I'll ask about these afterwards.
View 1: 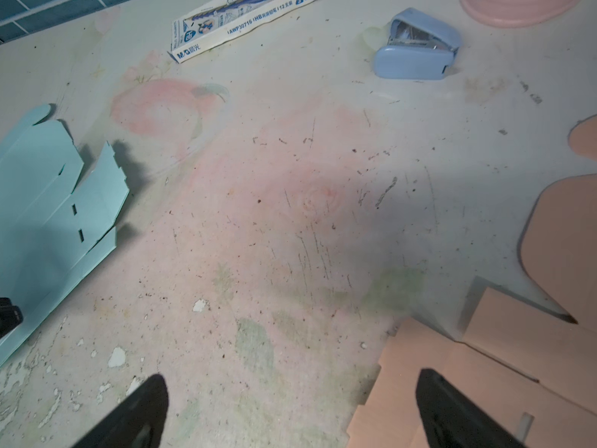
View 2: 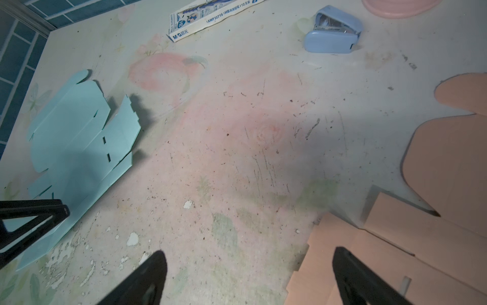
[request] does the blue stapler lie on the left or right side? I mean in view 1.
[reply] Right.
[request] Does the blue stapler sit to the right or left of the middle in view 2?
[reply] Right.
